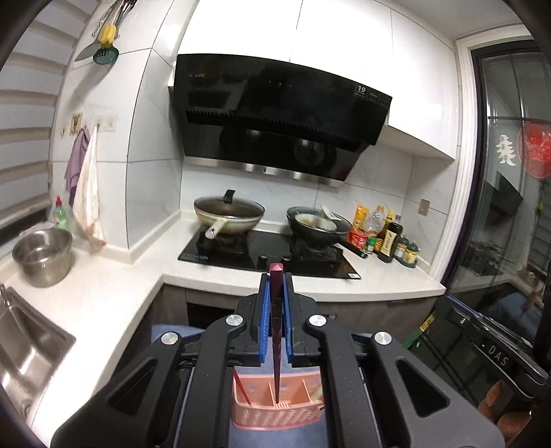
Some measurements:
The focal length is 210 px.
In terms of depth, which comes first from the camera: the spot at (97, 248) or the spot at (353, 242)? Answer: The spot at (97, 248)
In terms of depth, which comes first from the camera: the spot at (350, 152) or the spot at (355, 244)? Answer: The spot at (350, 152)
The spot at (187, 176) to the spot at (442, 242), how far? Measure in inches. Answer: Around 58.3 in
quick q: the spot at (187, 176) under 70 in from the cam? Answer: Yes
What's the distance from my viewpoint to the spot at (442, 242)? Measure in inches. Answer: Around 35.0 in
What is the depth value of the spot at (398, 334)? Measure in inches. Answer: Around 35.2 in
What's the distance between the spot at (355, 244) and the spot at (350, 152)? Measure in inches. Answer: Around 20.1 in
